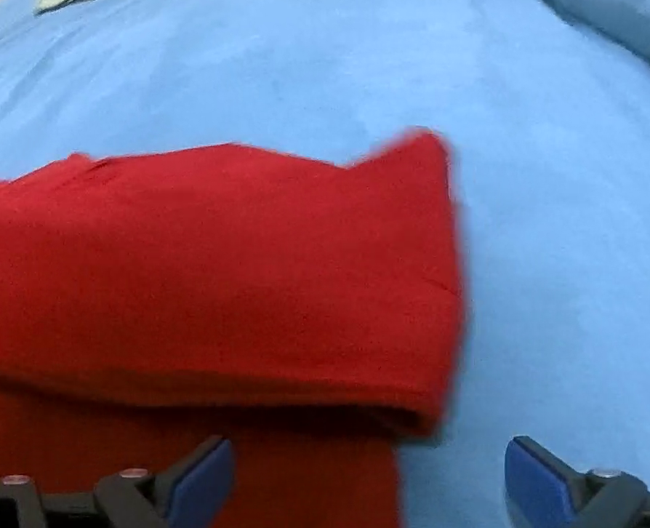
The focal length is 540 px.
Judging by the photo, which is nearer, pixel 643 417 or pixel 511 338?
pixel 643 417

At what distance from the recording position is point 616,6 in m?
0.336

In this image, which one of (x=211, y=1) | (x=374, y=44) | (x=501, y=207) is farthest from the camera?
(x=211, y=1)

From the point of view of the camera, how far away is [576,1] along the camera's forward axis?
0.398m

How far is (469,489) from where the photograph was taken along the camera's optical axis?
5.77 inches

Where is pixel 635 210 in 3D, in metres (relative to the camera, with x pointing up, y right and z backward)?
(0.031, 0.152, -0.233)

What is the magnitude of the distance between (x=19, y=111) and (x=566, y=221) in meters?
0.493

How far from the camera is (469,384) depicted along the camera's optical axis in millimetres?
175

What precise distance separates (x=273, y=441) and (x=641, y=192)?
0.222 meters

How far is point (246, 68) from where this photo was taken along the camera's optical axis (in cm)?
42.8

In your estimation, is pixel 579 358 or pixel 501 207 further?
pixel 501 207

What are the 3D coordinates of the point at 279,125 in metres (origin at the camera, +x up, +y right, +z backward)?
(0.089, -0.030, -0.337)

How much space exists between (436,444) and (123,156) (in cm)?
26.8

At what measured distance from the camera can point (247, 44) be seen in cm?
47.8

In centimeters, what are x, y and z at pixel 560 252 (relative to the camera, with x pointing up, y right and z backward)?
(0.7, 10.2, -21.9)

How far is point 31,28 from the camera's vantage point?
79.1 centimetres

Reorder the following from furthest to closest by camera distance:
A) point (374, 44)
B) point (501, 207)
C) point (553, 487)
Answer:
point (374, 44)
point (501, 207)
point (553, 487)

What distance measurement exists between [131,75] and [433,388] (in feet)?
1.437

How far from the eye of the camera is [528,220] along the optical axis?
0.777 ft

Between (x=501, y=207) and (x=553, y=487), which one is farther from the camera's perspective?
(x=501, y=207)

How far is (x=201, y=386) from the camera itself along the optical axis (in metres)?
0.160

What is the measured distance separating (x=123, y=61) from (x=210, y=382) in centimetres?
46.3

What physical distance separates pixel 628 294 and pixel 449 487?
0.114m
